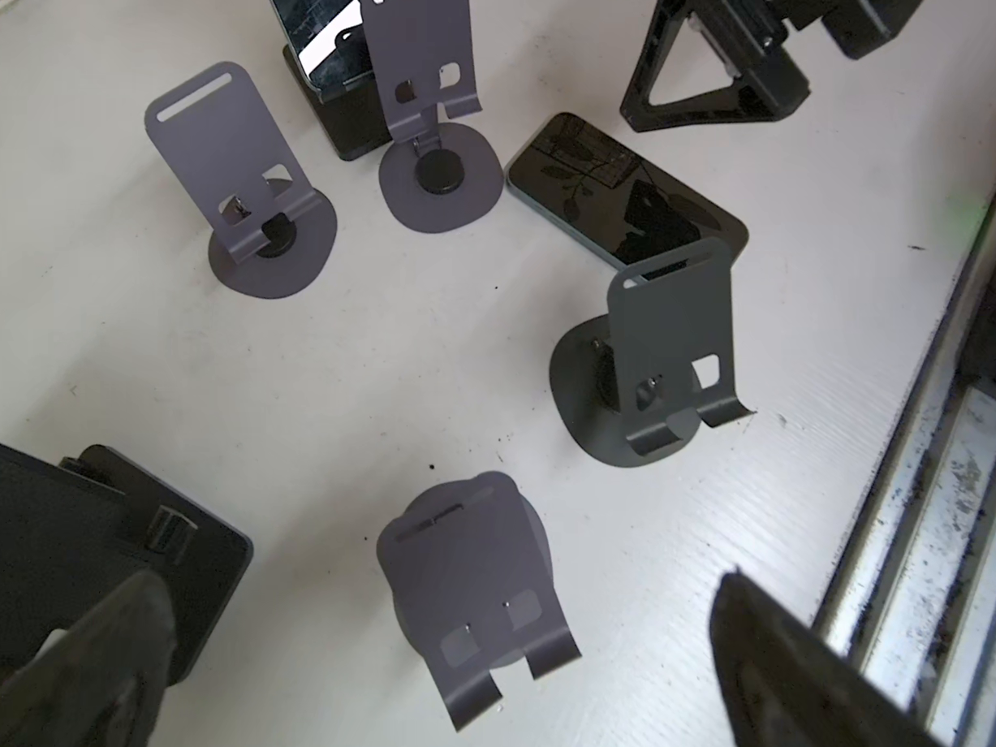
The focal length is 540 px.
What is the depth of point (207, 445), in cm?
31.1
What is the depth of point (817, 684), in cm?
6.9
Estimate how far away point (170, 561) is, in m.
0.24
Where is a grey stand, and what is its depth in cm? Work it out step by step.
Pixel: (474, 585)
Edge pixels: (402, 632), (550, 553)
Apparent span = √((550 − 402)² + (632 − 553)²) = 168 px
True span ≈ 6.4 cm
Depth = focal length × true span ÷ apparent span = 540 × 6.4 ÷ 168 = 20.6 cm
